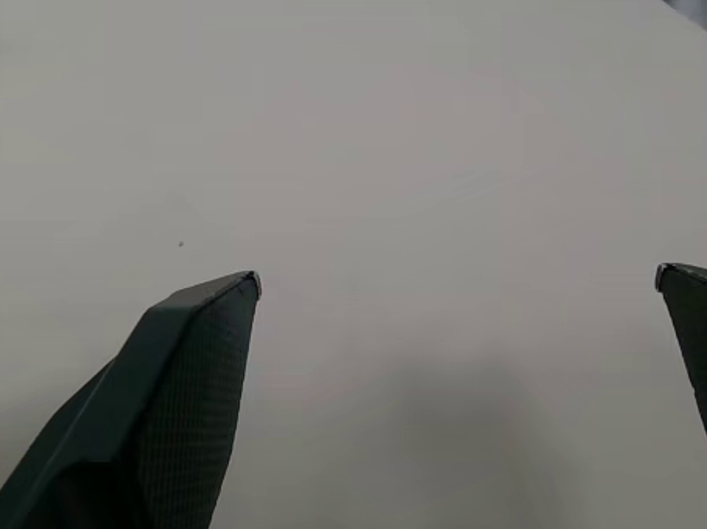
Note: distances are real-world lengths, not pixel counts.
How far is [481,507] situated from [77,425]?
3.37 inches

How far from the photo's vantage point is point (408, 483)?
12.6 cm

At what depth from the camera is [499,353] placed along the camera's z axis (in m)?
0.149

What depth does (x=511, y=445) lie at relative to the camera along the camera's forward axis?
0.132 meters

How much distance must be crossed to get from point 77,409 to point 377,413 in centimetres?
7.9

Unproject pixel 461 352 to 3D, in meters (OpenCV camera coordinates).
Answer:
(0.027, 0.021, 0.149)

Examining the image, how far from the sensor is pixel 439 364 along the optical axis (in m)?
0.148

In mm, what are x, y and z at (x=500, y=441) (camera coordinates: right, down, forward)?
(32, 38, 133)

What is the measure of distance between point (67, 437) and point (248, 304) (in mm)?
41

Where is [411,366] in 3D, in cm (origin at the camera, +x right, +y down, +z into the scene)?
(1.4, 2.4, 14.7)

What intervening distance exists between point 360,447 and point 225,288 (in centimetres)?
5.6

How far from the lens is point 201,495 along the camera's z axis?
3.17 inches

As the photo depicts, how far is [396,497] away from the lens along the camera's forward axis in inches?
4.88

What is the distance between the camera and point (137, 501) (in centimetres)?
6.5

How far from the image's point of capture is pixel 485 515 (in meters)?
0.122

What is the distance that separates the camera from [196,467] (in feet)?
0.258

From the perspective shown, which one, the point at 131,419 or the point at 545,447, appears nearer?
the point at 131,419

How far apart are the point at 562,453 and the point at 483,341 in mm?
33
